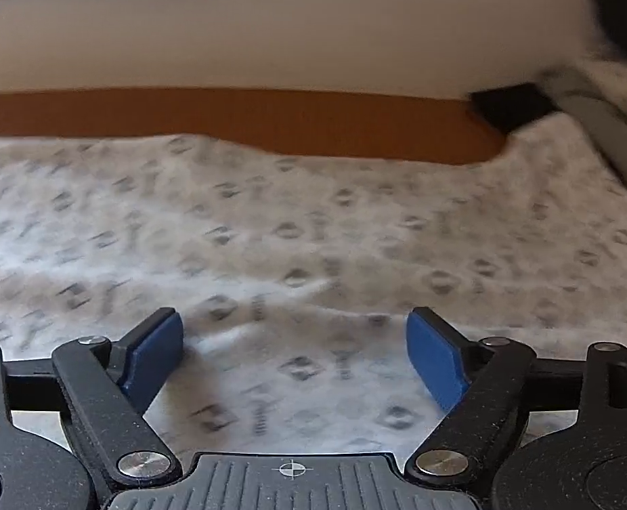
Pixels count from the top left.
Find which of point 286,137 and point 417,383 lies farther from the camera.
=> point 286,137
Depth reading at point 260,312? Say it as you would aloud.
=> sixteen centimetres
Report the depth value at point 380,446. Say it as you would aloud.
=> thirteen centimetres
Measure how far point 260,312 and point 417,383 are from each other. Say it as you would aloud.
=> five centimetres
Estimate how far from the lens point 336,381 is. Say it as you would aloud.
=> fourteen centimetres
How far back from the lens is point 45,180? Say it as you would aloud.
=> twenty-two centimetres
